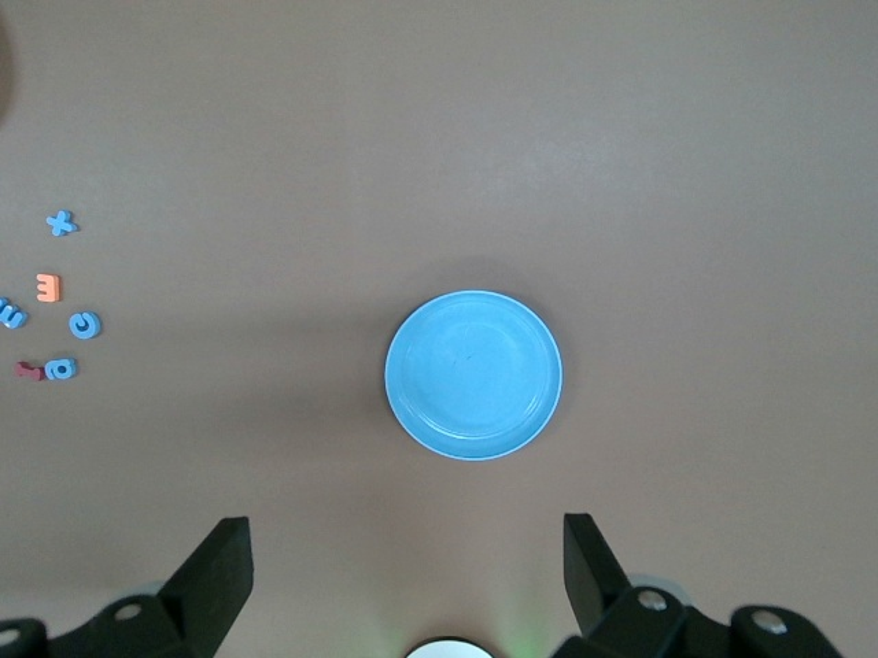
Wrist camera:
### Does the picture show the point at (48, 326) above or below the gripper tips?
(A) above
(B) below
A

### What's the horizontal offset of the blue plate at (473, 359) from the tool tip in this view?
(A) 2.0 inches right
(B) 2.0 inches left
A

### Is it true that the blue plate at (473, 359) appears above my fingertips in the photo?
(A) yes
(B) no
A

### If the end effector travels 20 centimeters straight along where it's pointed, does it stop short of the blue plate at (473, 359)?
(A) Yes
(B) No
A

